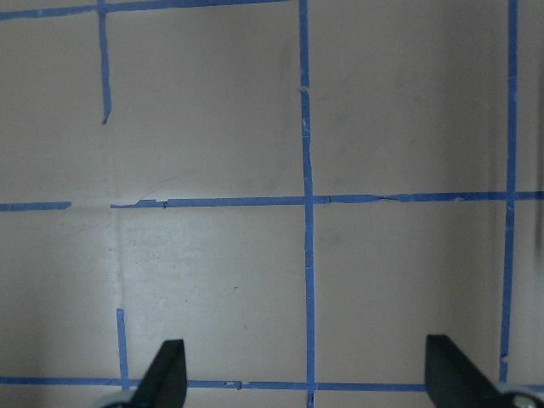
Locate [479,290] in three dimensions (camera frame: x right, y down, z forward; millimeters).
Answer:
(253, 106, 486)

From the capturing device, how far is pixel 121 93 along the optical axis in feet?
1.609

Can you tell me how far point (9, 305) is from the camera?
530 millimetres

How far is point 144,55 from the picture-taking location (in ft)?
1.587

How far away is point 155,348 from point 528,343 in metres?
0.473

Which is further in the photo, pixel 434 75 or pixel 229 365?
pixel 229 365

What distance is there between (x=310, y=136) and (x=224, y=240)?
169 mm

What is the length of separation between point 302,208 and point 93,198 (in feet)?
0.874

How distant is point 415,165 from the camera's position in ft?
1.560

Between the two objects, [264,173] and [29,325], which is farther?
[29,325]

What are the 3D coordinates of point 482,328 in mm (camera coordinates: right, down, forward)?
(259, 155, 490)

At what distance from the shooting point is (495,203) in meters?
0.474

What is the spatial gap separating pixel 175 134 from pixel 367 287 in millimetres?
306

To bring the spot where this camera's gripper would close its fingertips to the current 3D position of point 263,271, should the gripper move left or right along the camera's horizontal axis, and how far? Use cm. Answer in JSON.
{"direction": "left", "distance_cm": 2.5}

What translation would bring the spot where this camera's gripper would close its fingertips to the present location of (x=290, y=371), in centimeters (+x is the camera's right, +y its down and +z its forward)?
(1.0, 16.0, 35.2)

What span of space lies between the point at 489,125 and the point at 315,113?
0.670 feet

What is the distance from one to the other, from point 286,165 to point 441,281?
9.40 inches

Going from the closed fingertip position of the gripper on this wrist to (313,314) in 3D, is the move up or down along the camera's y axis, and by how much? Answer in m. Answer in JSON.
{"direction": "down", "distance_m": 0.083}

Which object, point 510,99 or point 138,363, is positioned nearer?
point 510,99

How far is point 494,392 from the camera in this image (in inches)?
4.38

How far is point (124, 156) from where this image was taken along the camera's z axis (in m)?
0.499

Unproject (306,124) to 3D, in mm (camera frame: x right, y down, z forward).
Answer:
(40, -96, 479)

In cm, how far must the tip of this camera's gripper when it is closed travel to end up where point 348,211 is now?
34.0

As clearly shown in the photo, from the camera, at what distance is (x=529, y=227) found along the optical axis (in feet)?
1.555

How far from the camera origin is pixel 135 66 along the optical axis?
486mm
